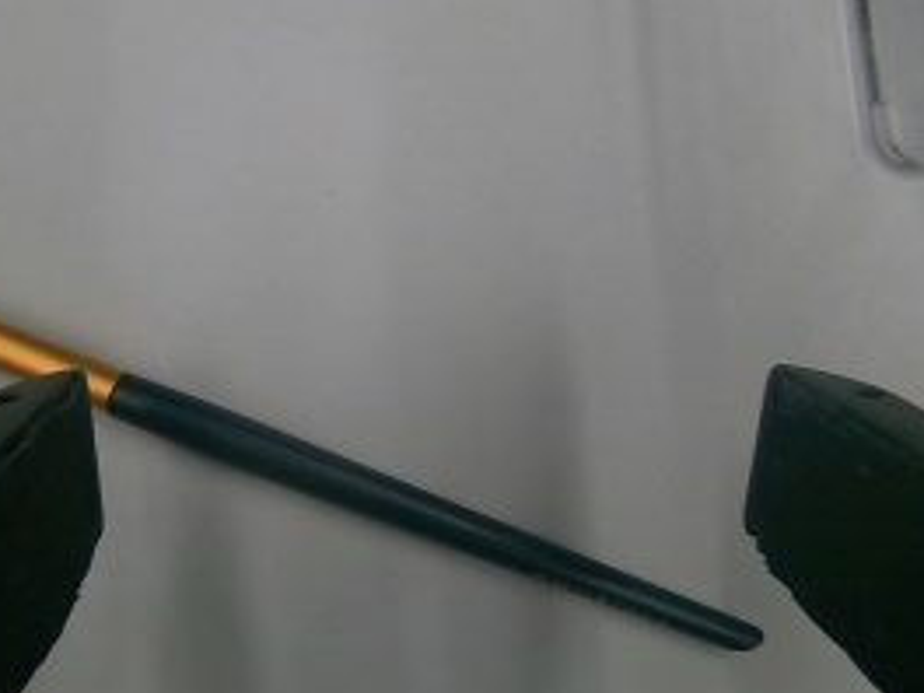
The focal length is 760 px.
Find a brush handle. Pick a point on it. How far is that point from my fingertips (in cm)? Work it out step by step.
Where the fingertips would meet: pixel (415, 397), depth ≈ 11.2 cm
Brush handle: pixel (152, 407), depth ≈ 11.9 cm
Forward = object depth − fingertip depth = 11.9 − 11.2 = 0.7 cm
Right of the fingertips ≈ -4.1 cm
Down from the fingertips ≈ 0.2 cm
Distance = √(forward² + right² + down²) = √(0.7² + (-4.1)² + 0.2²) = 4.2 cm
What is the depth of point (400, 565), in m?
0.123
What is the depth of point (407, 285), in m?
0.129
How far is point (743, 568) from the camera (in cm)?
12.6
